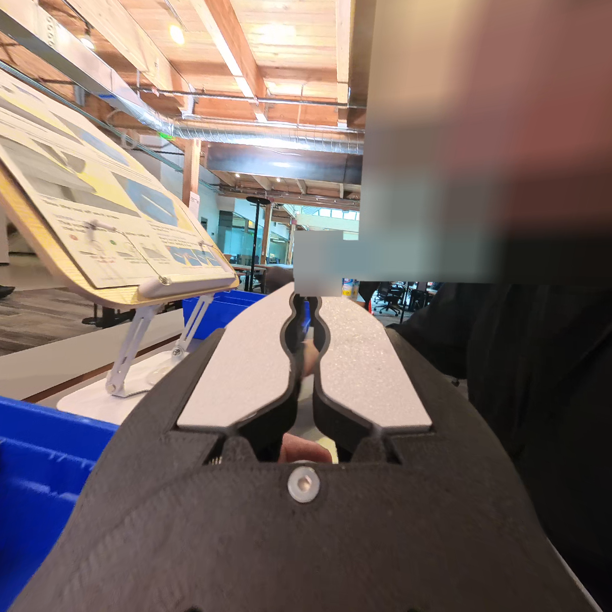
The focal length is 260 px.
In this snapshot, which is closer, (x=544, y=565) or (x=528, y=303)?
(x=544, y=565)

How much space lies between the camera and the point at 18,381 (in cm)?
36.5

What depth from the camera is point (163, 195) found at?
474 mm

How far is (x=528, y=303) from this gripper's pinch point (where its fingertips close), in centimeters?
31.9

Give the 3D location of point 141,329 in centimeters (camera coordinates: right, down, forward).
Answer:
(-20.9, 2.9, 32.5)

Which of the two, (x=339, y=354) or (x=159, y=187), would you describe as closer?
(x=339, y=354)

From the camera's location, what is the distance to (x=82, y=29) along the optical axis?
3118mm

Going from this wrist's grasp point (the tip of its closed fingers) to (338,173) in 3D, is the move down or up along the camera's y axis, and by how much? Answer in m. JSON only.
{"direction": "up", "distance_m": 2.218}

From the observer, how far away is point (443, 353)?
17.86 inches

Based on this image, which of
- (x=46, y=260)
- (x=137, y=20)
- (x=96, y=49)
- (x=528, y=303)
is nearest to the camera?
(x=46, y=260)

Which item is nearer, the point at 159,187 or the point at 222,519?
the point at 222,519

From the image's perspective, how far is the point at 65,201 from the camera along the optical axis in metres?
0.26

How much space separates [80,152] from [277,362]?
43.9 cm

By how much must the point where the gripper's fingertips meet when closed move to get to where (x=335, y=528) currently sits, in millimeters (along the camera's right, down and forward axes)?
(5, 48, -99)

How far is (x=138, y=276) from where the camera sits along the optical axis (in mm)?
287

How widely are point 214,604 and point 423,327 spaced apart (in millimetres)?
498

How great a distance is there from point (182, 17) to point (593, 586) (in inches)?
180.23

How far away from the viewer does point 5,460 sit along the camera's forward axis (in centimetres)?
17.1

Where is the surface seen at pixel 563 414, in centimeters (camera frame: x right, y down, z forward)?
(26.7, 11.2, 26.6)

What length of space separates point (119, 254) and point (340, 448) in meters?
0.33

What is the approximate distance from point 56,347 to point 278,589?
645 millimetres

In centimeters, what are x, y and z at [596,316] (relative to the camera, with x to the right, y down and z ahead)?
(27.9, 1.0, 24.7)

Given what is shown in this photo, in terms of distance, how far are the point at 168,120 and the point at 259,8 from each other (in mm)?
1955

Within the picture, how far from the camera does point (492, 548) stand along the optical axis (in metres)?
0.04

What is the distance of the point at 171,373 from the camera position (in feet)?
0.25

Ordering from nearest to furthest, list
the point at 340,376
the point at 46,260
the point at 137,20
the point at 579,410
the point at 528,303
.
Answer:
the point at 340,376 < the point at 46,260 < the point at 579,410 < the point at 528,303 < the point at 137,20

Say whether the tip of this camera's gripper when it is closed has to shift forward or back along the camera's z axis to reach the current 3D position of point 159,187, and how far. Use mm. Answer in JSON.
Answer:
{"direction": "forward", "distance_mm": 340}
